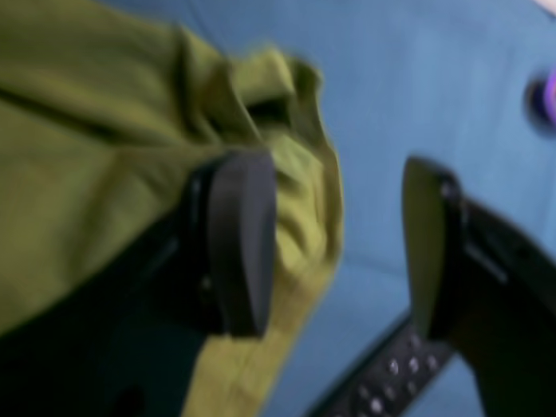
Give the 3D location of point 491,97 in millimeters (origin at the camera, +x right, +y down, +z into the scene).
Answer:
(159, -82, 306)

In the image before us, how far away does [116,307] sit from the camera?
7.0cm

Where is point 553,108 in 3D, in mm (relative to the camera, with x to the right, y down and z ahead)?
(211, -76, 309)

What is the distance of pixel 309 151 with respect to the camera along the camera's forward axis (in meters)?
0.278

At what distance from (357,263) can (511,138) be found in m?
0.153

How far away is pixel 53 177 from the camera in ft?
0.817

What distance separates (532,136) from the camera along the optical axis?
12.15 inches

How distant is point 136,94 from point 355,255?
16.2 cm

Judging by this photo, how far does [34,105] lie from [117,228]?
0.080 m

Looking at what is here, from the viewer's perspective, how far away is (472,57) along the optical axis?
1.004 feet

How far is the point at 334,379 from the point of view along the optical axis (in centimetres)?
26.5

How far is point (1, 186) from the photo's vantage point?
242 millimetres

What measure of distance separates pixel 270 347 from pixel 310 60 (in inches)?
7.13

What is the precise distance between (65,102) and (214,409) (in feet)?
0.612

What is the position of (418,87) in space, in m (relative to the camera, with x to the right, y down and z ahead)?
(0.099, -0.085, 0.295)

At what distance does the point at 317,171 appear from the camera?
0.276 metres

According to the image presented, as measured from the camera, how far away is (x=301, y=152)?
27.6cm

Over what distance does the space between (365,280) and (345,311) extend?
0.023 meters
